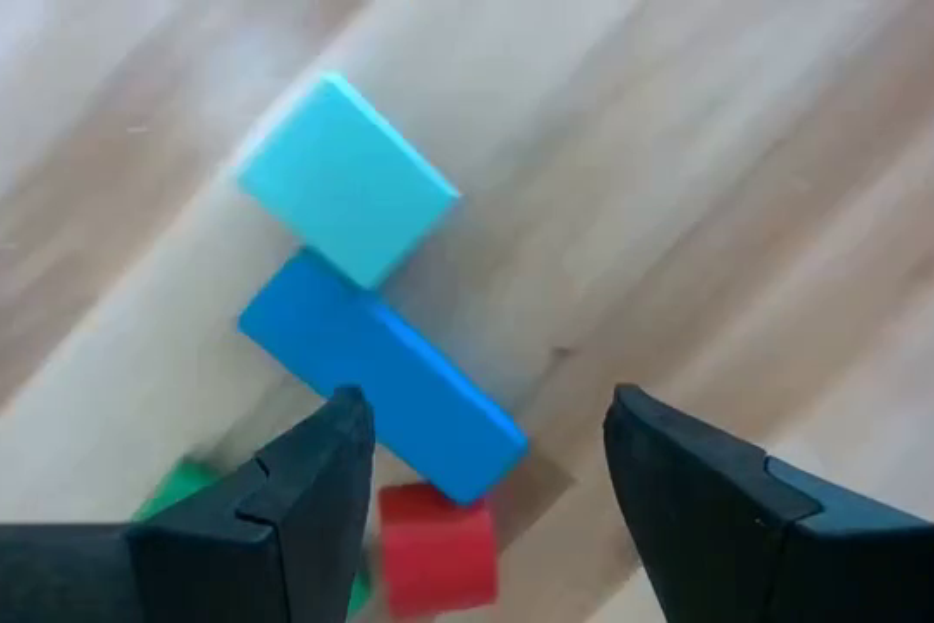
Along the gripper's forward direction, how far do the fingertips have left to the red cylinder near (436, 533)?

Roughly 20 mm.

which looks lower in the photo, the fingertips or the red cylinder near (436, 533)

The red cylinder near (436, 533).

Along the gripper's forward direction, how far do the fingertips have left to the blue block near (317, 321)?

Roughly 20 mm.

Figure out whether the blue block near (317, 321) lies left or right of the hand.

Left.

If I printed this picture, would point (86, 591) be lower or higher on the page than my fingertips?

Lower.

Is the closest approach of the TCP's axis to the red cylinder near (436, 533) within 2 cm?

Nope.

